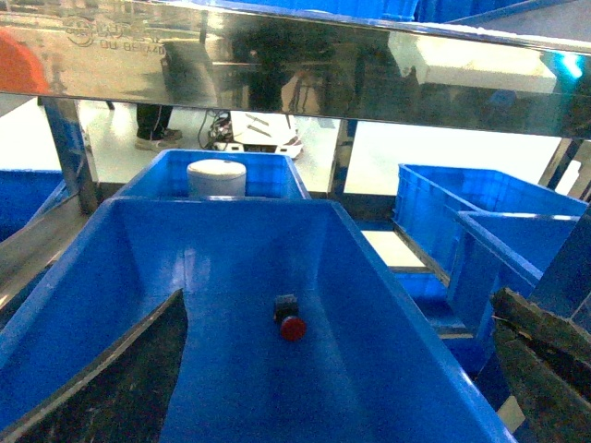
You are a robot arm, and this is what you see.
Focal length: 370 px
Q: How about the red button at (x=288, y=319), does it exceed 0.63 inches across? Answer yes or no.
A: yes
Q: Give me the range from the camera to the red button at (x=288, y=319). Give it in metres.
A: 0.534
